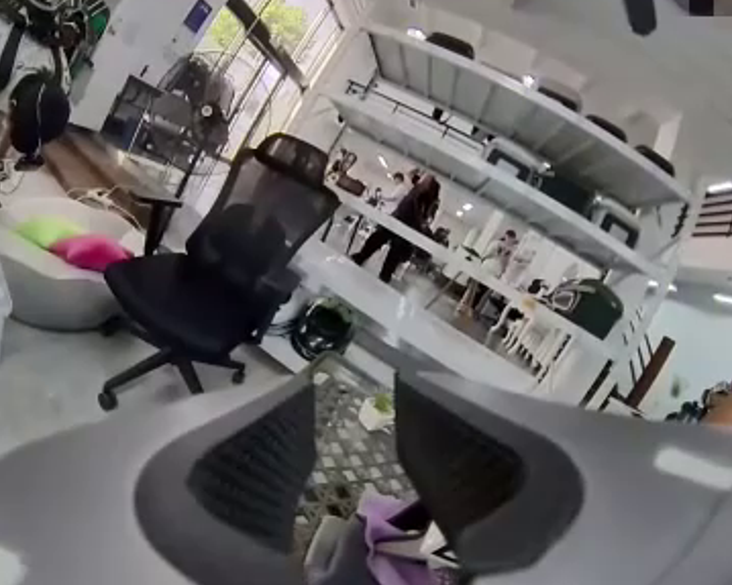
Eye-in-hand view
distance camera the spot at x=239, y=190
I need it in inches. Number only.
48
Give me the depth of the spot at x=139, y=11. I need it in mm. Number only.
1923
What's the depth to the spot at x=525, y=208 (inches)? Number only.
61
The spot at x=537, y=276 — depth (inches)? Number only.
176
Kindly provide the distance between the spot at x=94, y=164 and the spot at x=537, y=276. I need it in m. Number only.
5.72
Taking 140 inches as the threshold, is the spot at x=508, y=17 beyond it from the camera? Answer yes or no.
no
